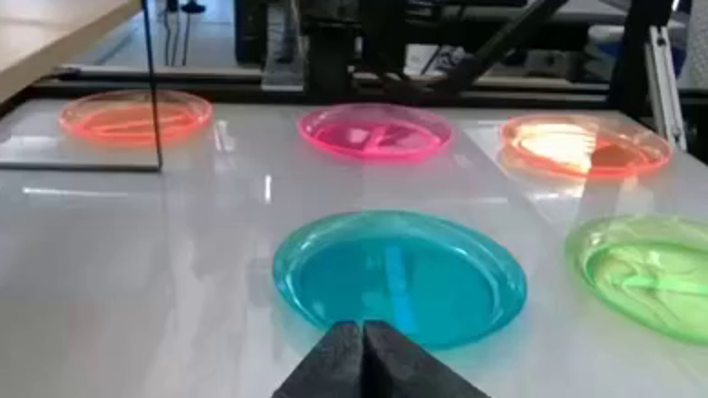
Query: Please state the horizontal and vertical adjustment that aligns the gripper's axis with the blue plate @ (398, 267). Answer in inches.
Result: The in-plane displacement from the gripper axis to the blue plate @ (398, 267) amounts to 2.0 in right and 3.6 in down.
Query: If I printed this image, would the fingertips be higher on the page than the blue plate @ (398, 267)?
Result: No.
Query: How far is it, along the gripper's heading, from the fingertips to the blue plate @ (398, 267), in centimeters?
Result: About 28.2 cm, forward only.
